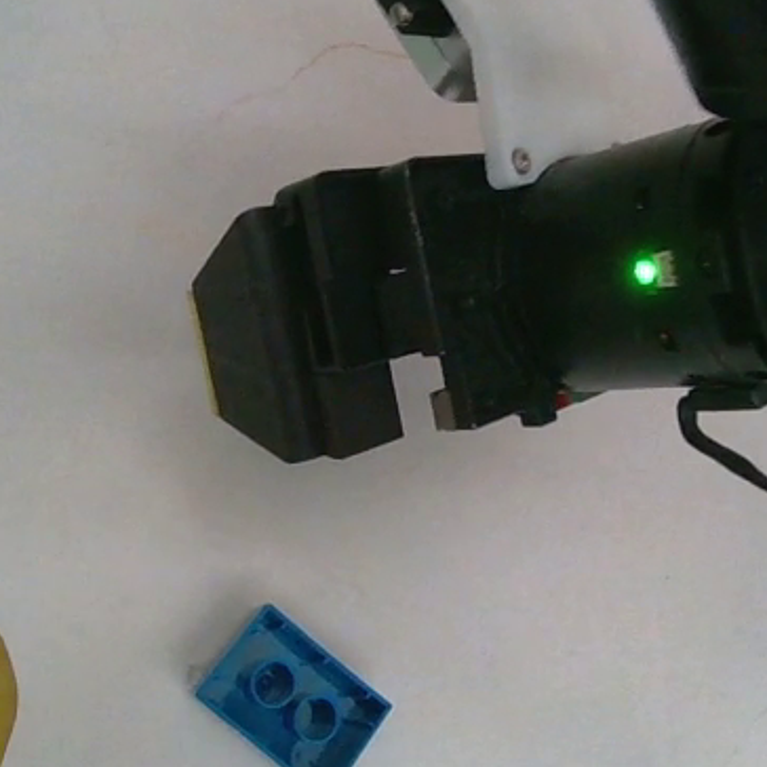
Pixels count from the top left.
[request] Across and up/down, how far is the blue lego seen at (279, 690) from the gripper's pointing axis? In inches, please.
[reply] left 1.5 in, then down 4.5 in
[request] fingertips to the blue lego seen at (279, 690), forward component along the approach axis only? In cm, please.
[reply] 10.0 cm
